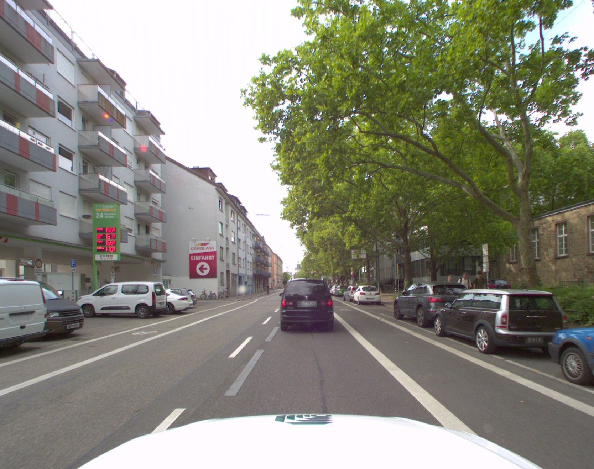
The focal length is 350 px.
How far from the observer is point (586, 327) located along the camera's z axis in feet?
16.6

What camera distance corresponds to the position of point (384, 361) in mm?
6461

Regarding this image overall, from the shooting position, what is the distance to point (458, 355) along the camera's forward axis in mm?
7069

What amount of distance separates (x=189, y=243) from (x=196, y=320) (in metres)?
24.3

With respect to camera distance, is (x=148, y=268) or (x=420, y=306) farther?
(x=148, y=268)

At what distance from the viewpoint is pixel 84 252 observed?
23251 mm

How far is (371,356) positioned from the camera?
703 cm

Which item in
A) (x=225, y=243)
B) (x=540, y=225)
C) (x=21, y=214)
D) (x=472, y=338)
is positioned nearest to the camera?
(x=472, y=338)

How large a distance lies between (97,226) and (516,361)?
69.9 feet

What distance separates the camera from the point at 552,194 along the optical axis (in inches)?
1790

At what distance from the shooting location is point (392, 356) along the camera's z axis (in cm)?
695

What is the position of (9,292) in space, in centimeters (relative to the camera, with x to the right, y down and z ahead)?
(-701, 141, 832)

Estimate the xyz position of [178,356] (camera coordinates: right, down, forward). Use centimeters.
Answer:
(-259, 262, 723)

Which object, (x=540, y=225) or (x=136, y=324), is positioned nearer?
(x=136, y=324)

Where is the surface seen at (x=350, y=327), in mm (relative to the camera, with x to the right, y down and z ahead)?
(1855, 3216, 11689)

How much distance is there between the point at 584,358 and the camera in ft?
16.3

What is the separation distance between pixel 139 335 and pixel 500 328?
1039 centimetres

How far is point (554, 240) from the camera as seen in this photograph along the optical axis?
32471 millimetres

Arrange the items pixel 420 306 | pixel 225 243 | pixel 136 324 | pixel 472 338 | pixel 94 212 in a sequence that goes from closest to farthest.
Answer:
pixel 472 338, pixel 420 306, pixel 136 324, pixel 94 212, pixel 225 243

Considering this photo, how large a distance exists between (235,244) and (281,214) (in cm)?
1797

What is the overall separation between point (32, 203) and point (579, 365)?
69.2ft

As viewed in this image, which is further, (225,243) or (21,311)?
(225,243)

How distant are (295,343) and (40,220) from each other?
15721 millimetres
